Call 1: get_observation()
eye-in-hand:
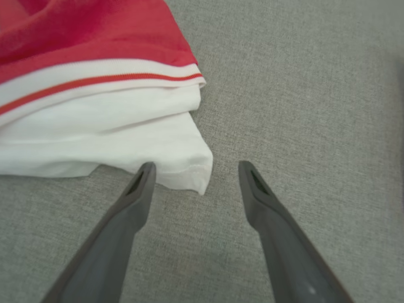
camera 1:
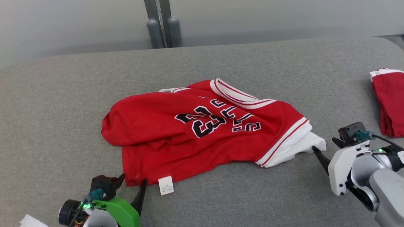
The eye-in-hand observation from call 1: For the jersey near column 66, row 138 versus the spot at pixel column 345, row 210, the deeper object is the spot at pixel column 345, row 210.
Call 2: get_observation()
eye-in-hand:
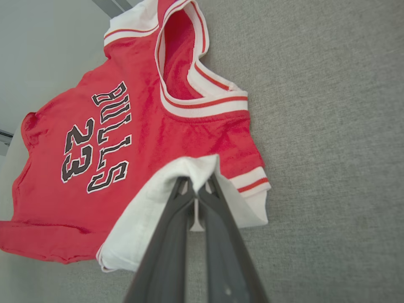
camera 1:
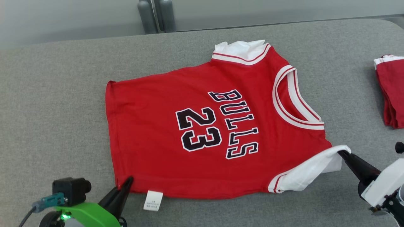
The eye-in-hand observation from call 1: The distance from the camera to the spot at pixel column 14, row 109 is 4 inches.
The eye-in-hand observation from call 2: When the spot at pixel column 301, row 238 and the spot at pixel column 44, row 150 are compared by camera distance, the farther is the spot at pixel column 44, row 150.
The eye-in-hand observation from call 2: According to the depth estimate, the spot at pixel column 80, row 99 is 13 inches from the camera.
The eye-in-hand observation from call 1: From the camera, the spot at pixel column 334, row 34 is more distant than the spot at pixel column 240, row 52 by 1 inch.
